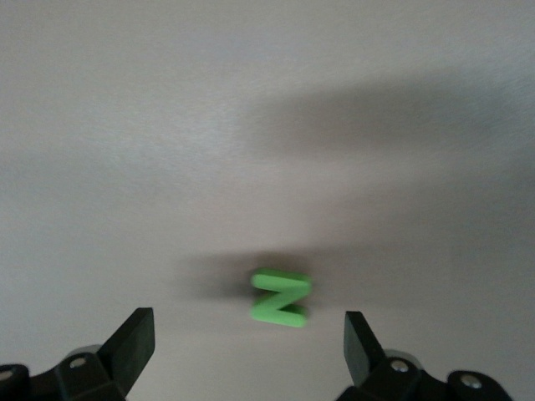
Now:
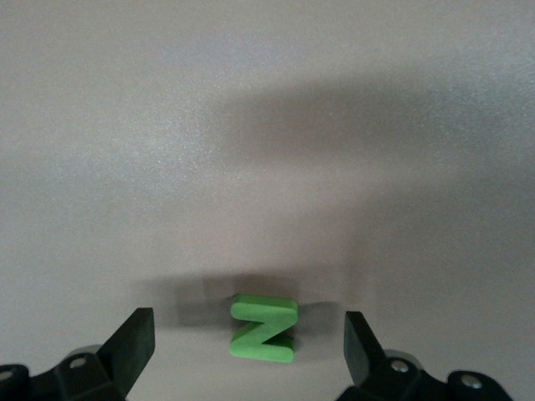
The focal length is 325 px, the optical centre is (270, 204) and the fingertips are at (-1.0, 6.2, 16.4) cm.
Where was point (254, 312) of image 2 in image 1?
[272, 283]
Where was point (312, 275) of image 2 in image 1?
[323, 254]
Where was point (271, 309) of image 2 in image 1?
[287, 281]
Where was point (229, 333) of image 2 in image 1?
[250, 300]
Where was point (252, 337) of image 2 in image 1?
[270, 304]
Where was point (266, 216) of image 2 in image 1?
[285, 203]
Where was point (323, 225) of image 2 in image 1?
[334, 212]
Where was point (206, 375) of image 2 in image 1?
[230, 335]
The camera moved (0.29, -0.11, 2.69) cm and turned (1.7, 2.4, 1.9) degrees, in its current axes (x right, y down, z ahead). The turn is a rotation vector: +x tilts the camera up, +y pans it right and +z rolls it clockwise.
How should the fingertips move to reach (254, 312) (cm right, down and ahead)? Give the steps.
Match in image 1: (272, 283)
Lens distortion: small
Without the rotation = (272, 283) rotated by (-1.7, -2.4, -1.9) degrees = (261, 293)
Shift in y = 293 − 312 = -19 px
Pixels from centre = 293 − 204 = 89 px
Depth = (focal length × move down − pixels from centre × move ahead) ÷ shift = (325 × (-0.11) − 89 × 2.69) ÷ (-19) = (-35.75 − 239.41) ÷ (-19) = -275.16 ÷ (-19) = 14.5 cm
Right of the camera = (x − centre x) × depth ÷ focal length = (254 − 270) × 14.5 ÷ 325 = -0.7 cm
Down from the camera = (y − centre y) × depth ÷ focal length = (312 − 204) × 14.5 ÷ 325 = 4.8 cm
Offset = (right, down, depth) − fingertips = (-0.7, 4.8, 14.5) − (-1.0, 6.2, 16.4) = (0.3, -1.4, -1.9) cm
If I closed now, would that point be between the fingertips? maybe
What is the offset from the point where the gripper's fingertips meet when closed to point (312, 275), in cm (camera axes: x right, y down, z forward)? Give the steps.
Match in image 1: (323, 254)
Lens distortion: small
Without the rotation = (323, 254) rotated by (-1.7, -2.4, -1.9) degrees = (311, 262)
Shift in y = 262 − 275 = -13 px
Pixels from centre = 262 − 204 = 58 px
Depth = (focal length × move down − pixels from centre × move ahead) ÷ shift = (325 × (-0.11) − 58 × 2.69) ÷ (-13) = (-35.75 − 156.02) ÷ (-13) = -191.77 ÷ (-13) = 14.8 cm
Right of the camera = (x − centre x) × depth ÷ focal length = (312 − 270) × 14.8 ÷ 325 = 1.9 cm
Down from the camera = (y − centre y) × depth ÷ focal length = (275 − 204) × 14.8 ÷ 325 = 3.2 cm
Offset = (right, down, depth) − fingertips = (1.9, 3.2, 14.8) − (-1.0, 6.2, 16.4) = (2.9, -3.0, -1.6) cm
If I closed now, would that point be between the fingertips? no
